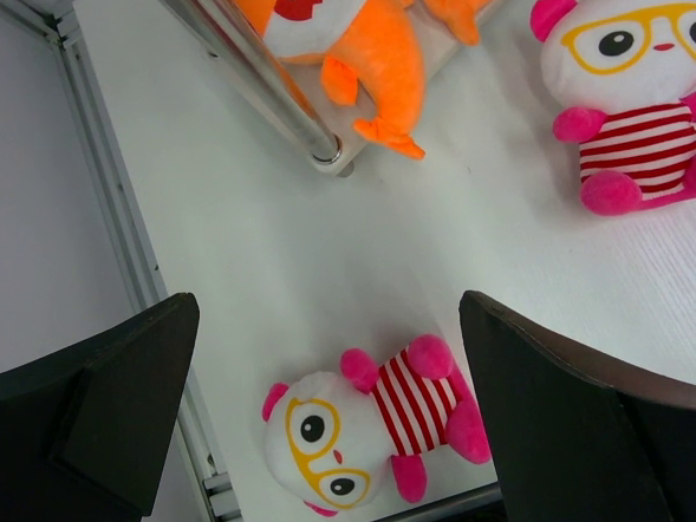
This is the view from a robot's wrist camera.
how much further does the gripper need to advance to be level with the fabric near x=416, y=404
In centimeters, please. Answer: 6.3
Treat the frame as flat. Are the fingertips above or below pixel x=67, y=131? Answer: below
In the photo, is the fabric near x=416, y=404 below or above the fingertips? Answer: below
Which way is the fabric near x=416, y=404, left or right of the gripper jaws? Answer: right
